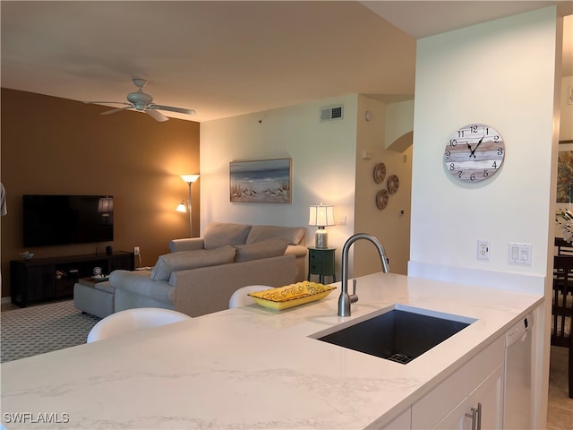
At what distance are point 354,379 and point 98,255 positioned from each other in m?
5.35

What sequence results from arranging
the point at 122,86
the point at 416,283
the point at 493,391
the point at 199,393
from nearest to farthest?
the point at 199,393 → the point at 493,391 → the point at 416,283 → the point at 122,86

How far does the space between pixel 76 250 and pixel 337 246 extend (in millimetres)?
3645

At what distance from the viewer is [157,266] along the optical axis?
3527mm

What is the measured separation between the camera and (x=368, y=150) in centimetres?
546

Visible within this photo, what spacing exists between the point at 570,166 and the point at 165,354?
4560 mm

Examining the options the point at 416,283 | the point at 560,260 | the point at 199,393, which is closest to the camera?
the point at 199,393

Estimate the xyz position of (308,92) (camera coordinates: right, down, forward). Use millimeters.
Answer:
(284, -1582, 5242)

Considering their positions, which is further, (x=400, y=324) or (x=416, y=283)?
(x=416, y=283)

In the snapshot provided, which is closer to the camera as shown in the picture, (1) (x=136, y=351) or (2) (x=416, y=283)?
(1) (x=136, y=351)

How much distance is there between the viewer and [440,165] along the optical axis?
2.36 m

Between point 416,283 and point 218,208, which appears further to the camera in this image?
point 218,208

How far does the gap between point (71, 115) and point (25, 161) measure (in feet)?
2.96

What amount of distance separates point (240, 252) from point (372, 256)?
2.36m

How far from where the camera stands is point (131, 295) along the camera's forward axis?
12.4 feet

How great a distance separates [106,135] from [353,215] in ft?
12.4

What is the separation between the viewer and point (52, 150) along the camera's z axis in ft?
17.8

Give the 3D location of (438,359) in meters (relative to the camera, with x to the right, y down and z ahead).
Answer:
(0.44, 0.42, 1.19)

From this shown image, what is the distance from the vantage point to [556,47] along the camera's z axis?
6.53ft

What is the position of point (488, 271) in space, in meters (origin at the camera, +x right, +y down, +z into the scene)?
(1.08, 0.30, 2.16)

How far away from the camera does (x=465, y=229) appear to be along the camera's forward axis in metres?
2.27

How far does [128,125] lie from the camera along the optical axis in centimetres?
626

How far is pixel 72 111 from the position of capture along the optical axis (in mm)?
5641
